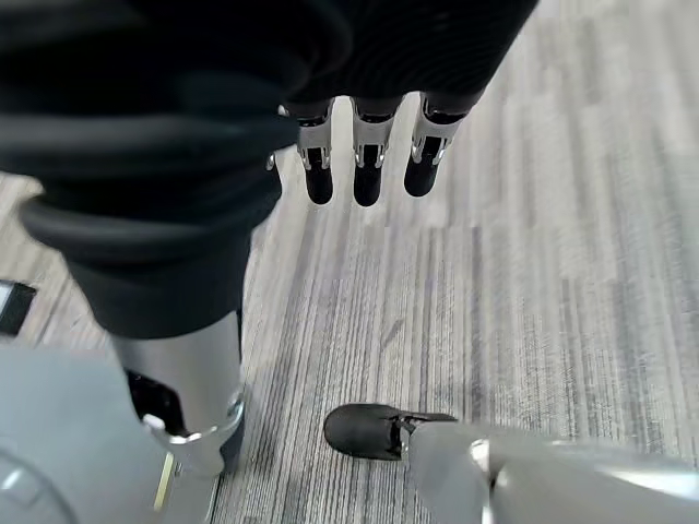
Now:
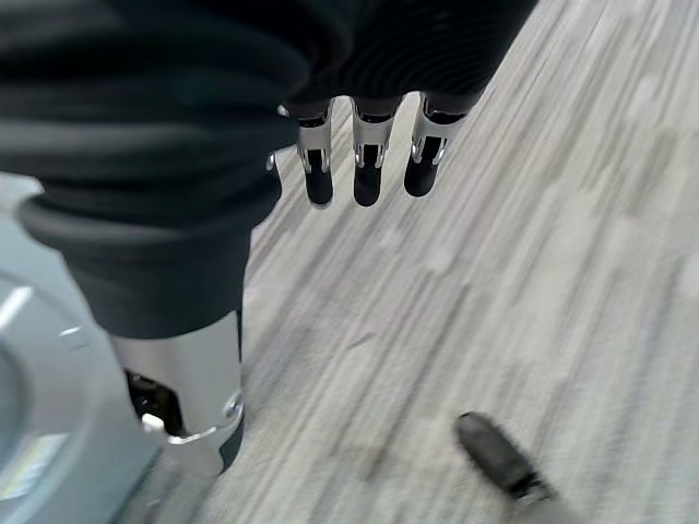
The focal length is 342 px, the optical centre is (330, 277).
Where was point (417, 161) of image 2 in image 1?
on the gripper
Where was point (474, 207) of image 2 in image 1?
hidden
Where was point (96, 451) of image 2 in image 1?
out of view
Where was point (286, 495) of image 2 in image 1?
out of view
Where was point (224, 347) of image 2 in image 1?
on the gripper
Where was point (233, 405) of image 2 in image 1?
on the gripper
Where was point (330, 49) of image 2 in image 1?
on the gripper
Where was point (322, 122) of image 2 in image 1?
on the gripper
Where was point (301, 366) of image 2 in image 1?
[339, 389]
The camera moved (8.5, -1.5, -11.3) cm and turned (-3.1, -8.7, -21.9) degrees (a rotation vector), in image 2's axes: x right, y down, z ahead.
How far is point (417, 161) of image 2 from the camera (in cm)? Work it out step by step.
In image 1: it moves with the camera, so can't triangulate
Estimated depth: about 16.0 cm
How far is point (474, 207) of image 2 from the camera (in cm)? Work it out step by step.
In image 1: hidden, so can't triangulate
Estimated depth: about 68.5 cm
